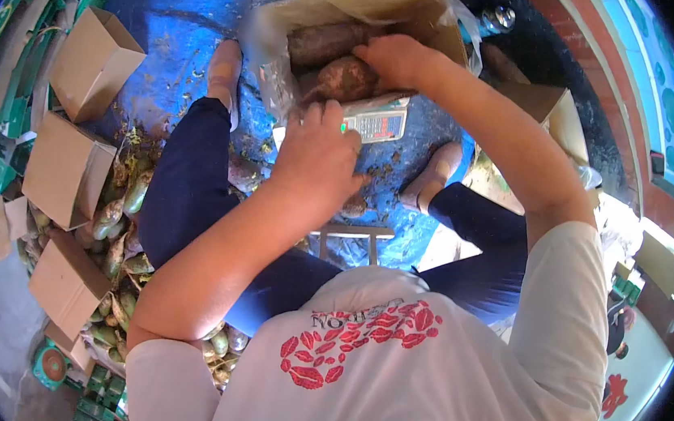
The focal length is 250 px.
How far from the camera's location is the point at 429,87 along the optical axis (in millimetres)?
231

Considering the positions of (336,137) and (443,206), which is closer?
(336,137)

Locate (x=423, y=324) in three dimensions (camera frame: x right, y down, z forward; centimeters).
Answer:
(9.0, 11.5, 22.5)

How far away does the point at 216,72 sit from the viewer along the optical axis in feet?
1.535

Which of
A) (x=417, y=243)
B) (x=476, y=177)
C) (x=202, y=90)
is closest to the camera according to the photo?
(x=202, y=90)

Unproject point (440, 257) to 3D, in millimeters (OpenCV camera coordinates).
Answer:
(362, 163, 811)

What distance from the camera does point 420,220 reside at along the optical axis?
73.9 cm

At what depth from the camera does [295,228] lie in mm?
197

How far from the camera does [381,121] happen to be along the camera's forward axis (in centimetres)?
56.9

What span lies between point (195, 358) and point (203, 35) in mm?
681

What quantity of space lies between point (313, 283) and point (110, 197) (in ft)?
2.102

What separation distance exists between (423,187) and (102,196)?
0.899 m

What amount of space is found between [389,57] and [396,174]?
454 millimetres

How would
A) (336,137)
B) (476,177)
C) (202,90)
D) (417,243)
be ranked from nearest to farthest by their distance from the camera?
(336,137) → (202,90) → (476,177) → (417,243)

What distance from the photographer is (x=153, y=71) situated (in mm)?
463

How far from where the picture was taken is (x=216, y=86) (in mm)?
470

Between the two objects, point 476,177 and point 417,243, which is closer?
point 476,177

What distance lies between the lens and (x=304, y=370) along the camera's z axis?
0.619 feet

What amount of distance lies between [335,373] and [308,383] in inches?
1.11

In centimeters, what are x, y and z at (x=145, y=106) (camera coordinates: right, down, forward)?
(-52.4, -29.0, 49.4)

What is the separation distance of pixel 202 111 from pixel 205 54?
0.271 m

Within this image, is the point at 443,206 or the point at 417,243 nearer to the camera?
the point at 443,206

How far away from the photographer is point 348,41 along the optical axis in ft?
1.086
